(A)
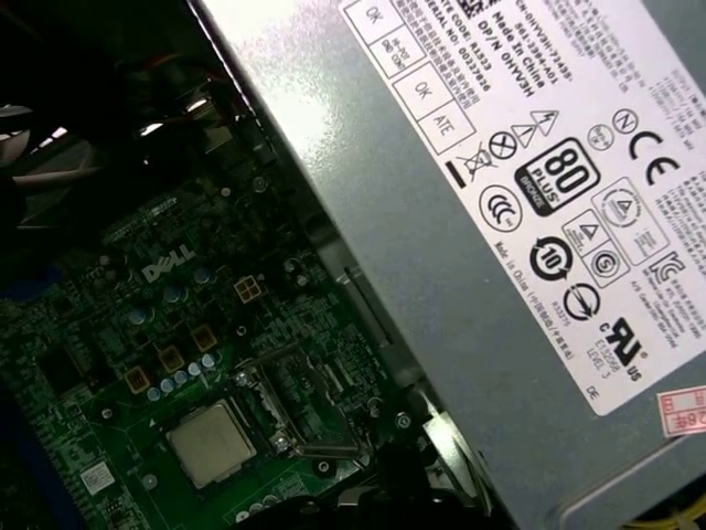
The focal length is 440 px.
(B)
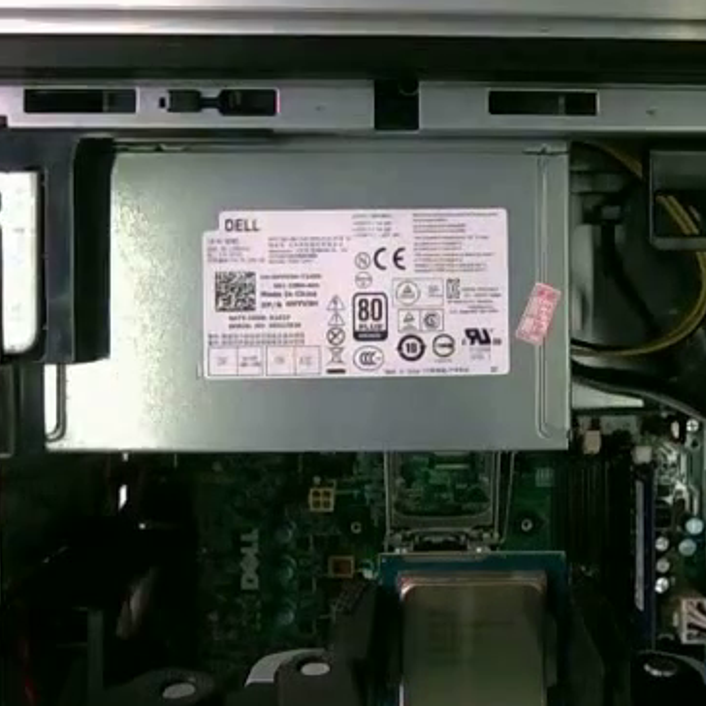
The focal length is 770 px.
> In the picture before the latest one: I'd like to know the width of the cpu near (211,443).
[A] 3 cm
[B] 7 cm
[A]
